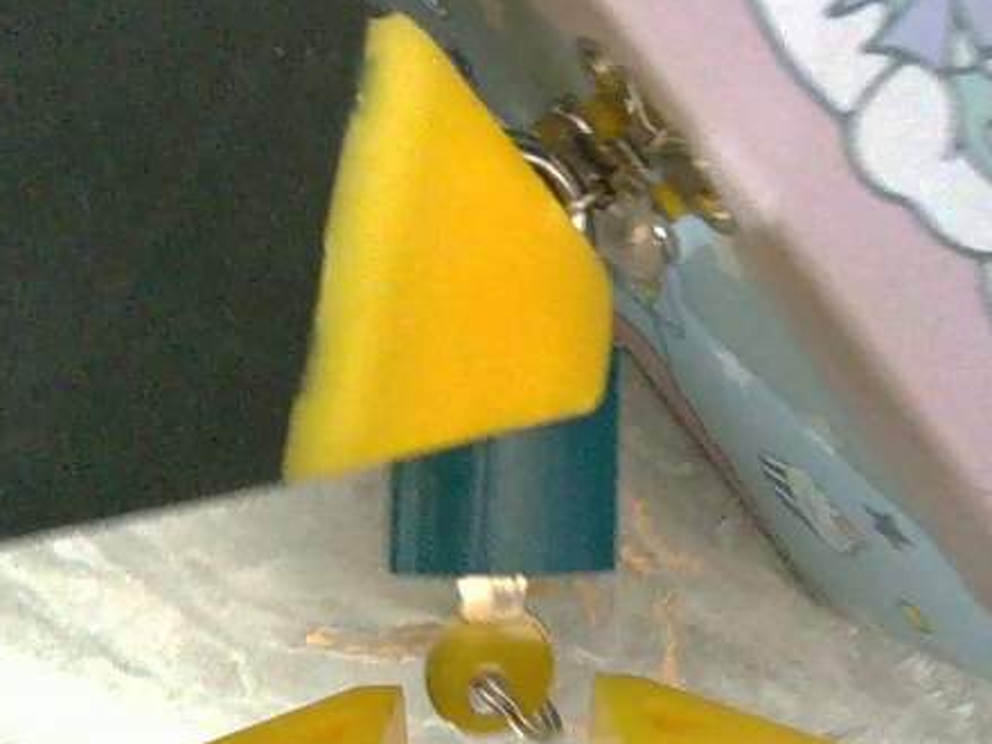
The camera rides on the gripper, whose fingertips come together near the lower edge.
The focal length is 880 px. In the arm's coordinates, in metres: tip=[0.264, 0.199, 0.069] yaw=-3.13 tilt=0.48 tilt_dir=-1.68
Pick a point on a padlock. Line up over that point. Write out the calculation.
Padlock: at (506, 492)
Spot straight below the gripper: (495, 703)
Error right in the picture ≈ 0.000 m
Error up in the picture ≈ 0.025 m
Picture right, in the arm's axes = (cos(yaw), sin(yaw)) = (cos(-3.13), sin(-3.13)) = (-1.000, -0.012)
Picture up, in the arm's axes = (-sin(yaw), cos(yaw)) = (0.012, -1.000)
Move = error right * picture right + error up * picture up = 0.000 * (-1.000, -0.012) + 0.025 * (0.012, -1.000) = (0.000, -0.025) m
New position = tip + move = (0.264, 0.199) + (0.000, -0.025) = (0.264, 0.174) m
Distance to move = sqrt(0.000^2 + (-0.025)^2) = 0.025 m
Already lined up (within 0.02 m)? 0.025 >= 0.02, so no
